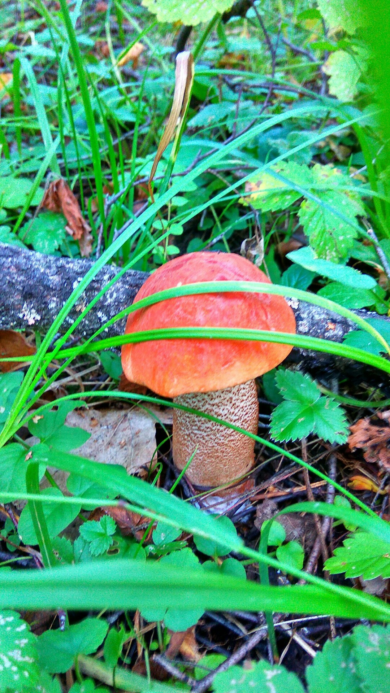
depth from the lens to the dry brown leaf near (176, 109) 9.1 inches
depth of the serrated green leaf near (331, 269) 9.5 inches
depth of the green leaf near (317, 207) 11.3 inches
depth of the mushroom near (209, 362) 7.8 inches
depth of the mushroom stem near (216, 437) 10.2 inches
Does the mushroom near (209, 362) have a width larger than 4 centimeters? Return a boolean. true
